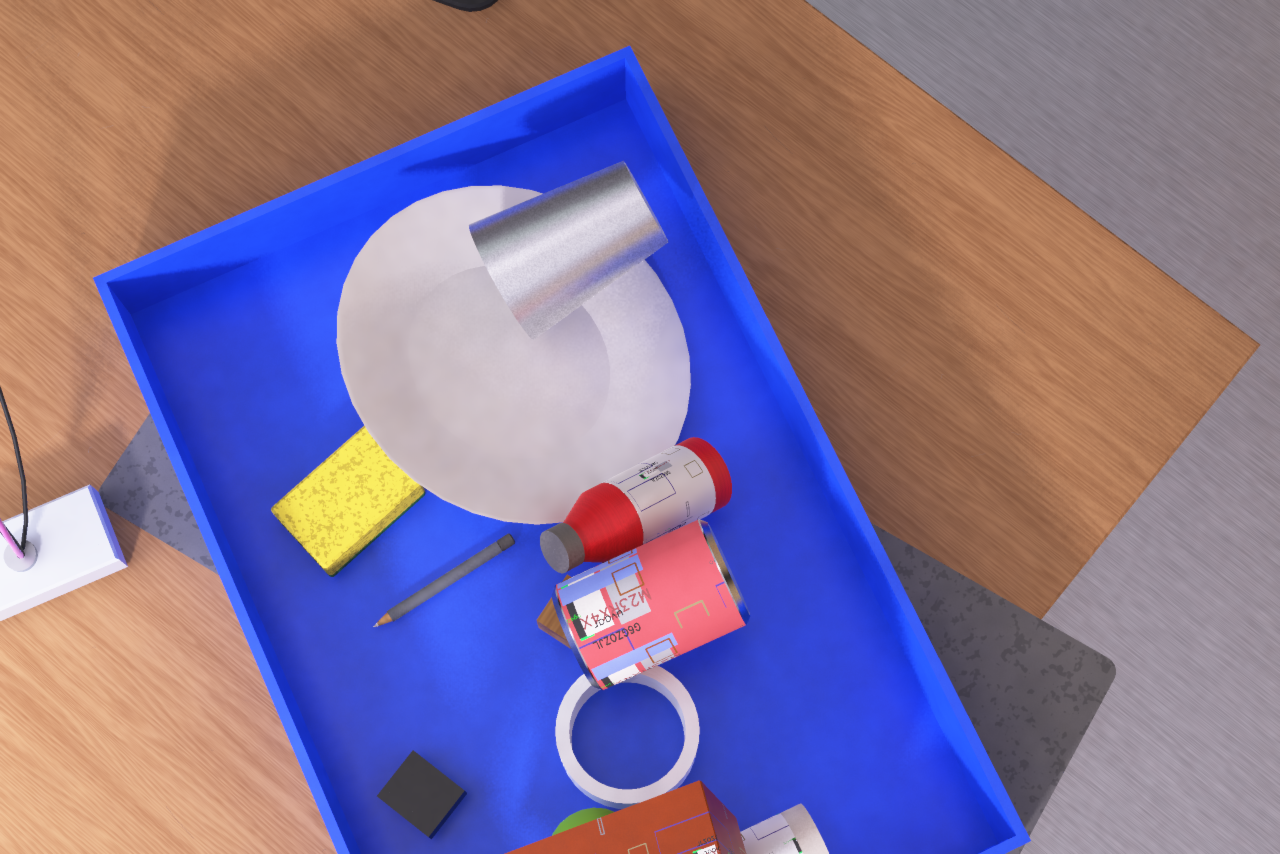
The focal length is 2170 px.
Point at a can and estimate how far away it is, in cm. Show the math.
Location: (649, 605)
Edge pixels: (568, 642), (729, 568)
Size in the image = sqrt((729 - 568)^2 + (642 - 568)^2) = 177 px
Actual size ≈ 11.1 cm
Distance from the camera = focal length * actual size / size in the image = 2170 * 11.1 / 177 = 136.1 cm
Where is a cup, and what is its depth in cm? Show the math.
Location: (567, 245)
Edge pixels: (496, 284), (646, 201)
Size in the image = sqrt((646 - 496)^2 + (284 - 201)^2) = 171 px
Actual size ≈ 11.3 cm
Distance from the camera = focal length * actual size / size in the image = 2170 * 11.3 / 171 = 143.4 cm
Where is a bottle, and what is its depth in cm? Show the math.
Location: (640, 505)
Edge pixels: (543, 554), (724, 464)
Size in the image = sqrt((724 - 543)^2 + (554 - 464)^2) = 202 px
Actual size ≈ 13.8 cm
Distance from the camera = focal length * actual size / size in the image = 2170 * 13.8 / 202 = 148.2 cm
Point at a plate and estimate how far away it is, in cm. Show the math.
Location: (497, 382)
Edge pixels: (411, 205), (600, 482)
Size in the image = sqrt((600 - 411)^2 + (482 - 205)^2) = 335 px
Actual size ≈ 23.1 cm
Distance from the camera = focal length * actual size / size in the image = 2170 * 23.1 / 335 = 149.6 cm
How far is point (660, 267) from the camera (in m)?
1.540
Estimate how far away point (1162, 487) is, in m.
2.210
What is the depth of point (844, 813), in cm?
144.4
